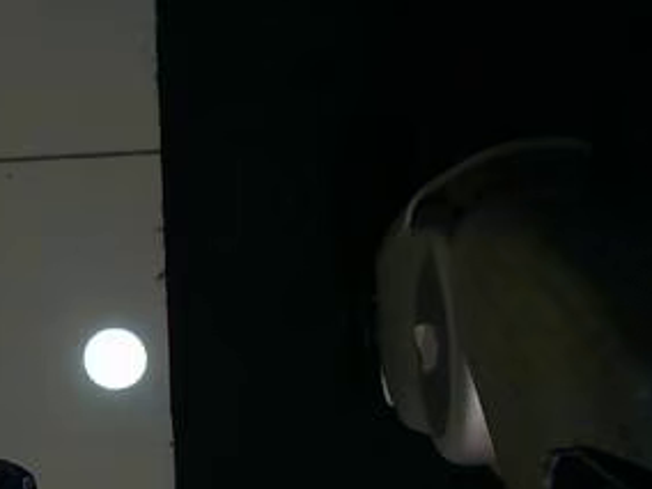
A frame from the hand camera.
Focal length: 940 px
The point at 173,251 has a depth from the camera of 68 centimeters.
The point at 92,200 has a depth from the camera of 68 centimeters.
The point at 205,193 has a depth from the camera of 67 centimeters.
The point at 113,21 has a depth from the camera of 66 centimeters.
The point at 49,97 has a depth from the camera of 67 centimeters.
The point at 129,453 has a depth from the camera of 70 centimeters.
